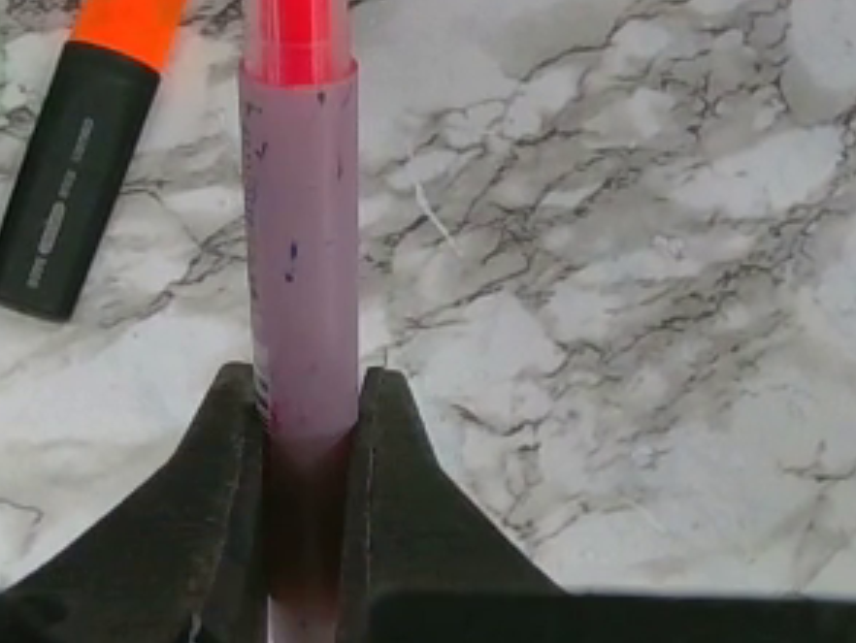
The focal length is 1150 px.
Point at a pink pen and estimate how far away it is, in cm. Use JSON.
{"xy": [298, 117], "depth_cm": 10.2}
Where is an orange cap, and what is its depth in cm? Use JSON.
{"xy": [129, 16], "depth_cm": 31.3}
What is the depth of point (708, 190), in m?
0.379
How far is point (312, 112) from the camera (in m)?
0.102
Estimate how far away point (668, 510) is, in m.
0.345
